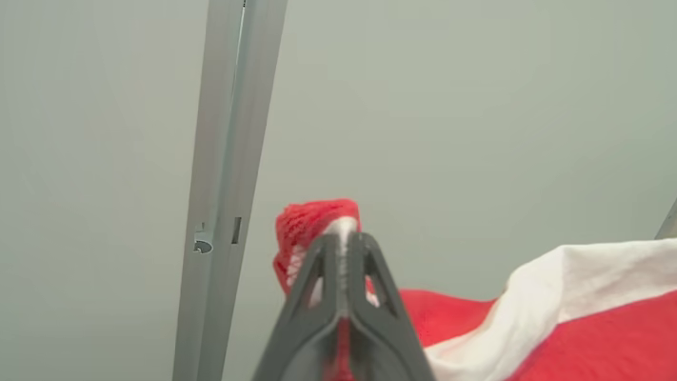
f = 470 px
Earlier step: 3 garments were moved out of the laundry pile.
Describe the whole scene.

A dark grey gripper is holding a red and white fabric item that stretches off to the right. Behind it are plain, pale grey-green panels, with a slanted metallic frame running from top to bottom on the left.

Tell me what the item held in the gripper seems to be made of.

It seems to be made of soft fabric, with a knitted or fuzzy texture in places.

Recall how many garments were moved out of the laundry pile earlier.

3 garments

what depth is the spot at x=223, y=134 at
I need it in m.

~0.460 m

I need to know which is nearer the camera, the spot at x=386, y=217 or the spot at x=239, y=188.

the spot at x=239, y=188

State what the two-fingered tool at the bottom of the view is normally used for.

It is normally used for grasping and holding objects.

